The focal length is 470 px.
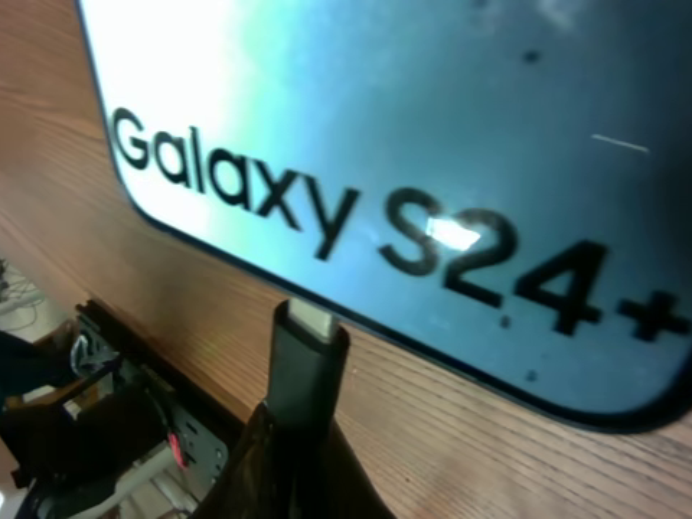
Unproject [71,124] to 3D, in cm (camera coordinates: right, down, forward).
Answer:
(-25.4, -12.5, 40.9)

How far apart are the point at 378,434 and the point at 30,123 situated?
0.456m

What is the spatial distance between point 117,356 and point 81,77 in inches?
10.17

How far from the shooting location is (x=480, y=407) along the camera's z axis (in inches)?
10.22

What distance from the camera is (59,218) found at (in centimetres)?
48.3

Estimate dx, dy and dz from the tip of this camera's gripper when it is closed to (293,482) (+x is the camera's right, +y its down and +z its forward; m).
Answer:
(0.000, -0.001, -0.024)

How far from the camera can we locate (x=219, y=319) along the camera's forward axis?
1.218ft

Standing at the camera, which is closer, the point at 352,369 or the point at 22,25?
the point at 352,369

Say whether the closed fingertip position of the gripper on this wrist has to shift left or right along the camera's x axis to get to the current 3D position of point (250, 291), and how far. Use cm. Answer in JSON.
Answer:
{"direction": "left", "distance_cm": 6.2}

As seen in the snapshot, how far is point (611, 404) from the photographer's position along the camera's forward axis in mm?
40

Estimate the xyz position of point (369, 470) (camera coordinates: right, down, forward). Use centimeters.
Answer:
(1.6, 14.7, 32.7)

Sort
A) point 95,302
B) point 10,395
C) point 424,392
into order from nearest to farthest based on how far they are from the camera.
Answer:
point 424,392
point 95,302
point 10,395

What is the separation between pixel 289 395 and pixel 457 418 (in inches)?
8.47

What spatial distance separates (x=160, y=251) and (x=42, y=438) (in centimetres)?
16.6

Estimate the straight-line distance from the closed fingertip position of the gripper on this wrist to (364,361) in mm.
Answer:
206

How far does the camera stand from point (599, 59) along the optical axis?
31mm

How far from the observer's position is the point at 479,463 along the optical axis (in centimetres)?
27.2

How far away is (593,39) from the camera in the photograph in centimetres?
3.1

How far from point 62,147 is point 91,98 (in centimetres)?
8.4

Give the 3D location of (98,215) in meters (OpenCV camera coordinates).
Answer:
(-0.238, -0.042, 0.431)

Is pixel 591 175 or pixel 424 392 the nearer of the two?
pixel 591 175

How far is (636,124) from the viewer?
32 millimetres

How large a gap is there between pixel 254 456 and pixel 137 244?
1.256 feet

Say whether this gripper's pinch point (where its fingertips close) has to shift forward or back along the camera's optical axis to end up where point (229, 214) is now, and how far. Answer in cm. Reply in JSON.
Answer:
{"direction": "back", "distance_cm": 3.7}

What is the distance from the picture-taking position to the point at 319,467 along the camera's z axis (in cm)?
6.8

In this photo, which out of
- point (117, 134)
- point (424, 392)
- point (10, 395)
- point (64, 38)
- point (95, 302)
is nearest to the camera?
point (117, 134)

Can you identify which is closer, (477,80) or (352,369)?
(477,80)
